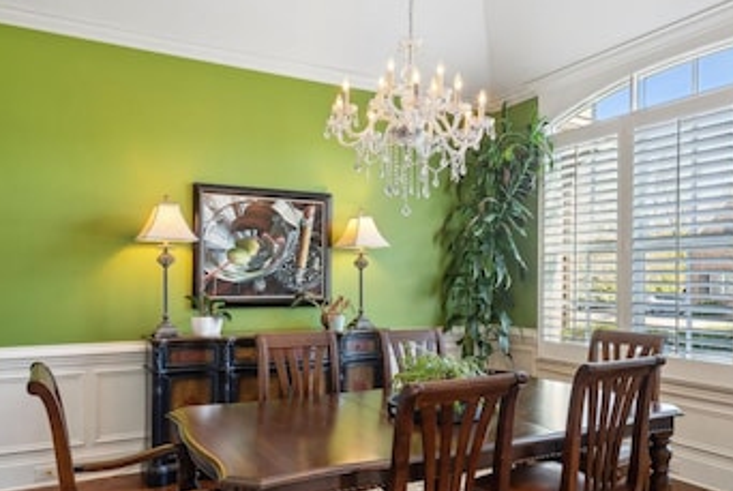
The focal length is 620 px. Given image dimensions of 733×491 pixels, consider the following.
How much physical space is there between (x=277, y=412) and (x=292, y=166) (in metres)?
2.66

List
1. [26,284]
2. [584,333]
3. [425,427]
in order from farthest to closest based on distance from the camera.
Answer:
1. [584,333]
2. [26,284]
3. [425,427]

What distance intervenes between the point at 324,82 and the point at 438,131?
230 cm

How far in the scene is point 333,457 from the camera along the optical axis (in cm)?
204

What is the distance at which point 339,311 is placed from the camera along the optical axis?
182 inches

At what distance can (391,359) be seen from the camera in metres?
3.26

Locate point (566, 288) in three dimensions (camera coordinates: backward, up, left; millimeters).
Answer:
(-4979, -355, -1614)

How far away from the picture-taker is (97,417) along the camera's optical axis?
417 cm

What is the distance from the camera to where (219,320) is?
4.27 meters

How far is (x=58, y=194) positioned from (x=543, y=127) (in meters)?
3.65

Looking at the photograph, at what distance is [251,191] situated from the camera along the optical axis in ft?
15.5

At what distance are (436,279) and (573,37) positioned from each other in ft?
7.35

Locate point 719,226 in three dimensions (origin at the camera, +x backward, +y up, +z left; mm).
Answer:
(-3909, 113, -2223)

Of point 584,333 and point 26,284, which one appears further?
point 584,333

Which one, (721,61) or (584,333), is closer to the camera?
(721,61)

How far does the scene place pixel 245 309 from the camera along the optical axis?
4695 millimetres

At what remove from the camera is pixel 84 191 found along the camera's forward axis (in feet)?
13.9

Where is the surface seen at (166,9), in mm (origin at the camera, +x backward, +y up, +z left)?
(-4371, 1587, 1357)

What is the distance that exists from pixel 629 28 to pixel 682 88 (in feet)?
1.90

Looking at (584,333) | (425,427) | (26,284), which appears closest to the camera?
(425,427)

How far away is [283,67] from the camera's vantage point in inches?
195

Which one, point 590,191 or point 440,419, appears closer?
point 440,419

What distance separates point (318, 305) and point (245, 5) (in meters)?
2.25
